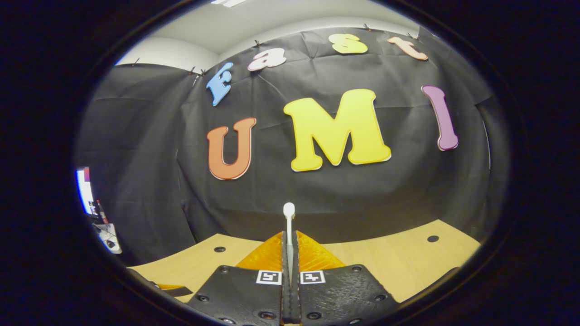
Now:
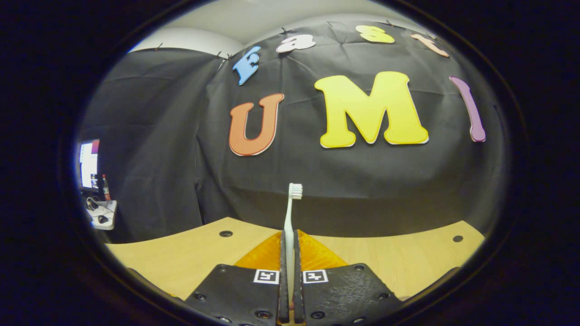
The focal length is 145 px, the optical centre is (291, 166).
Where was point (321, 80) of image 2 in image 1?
[290, 104]
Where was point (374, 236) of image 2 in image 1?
[349, 241]
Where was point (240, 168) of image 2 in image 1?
[222, 191]
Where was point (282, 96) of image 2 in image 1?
[255, 120]
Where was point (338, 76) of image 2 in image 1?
[306, 99]
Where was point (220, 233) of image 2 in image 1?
[214, 249]
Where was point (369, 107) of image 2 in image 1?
[334, 131]
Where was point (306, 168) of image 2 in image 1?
[281, 190]
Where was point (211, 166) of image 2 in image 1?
[195, 188]
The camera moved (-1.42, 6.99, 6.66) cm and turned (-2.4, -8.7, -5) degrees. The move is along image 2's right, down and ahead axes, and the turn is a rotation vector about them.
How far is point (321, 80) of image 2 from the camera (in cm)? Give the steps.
Match in image 1: (290, 104)
Lens distortion: too large to triangulate
Estimated depth ≈ 46.4 cm
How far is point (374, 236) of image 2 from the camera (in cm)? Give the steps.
Match in image 1: (349, 241)
Lens distortion: too large to triangulate
Estimated depth ≈ 39.1 cm
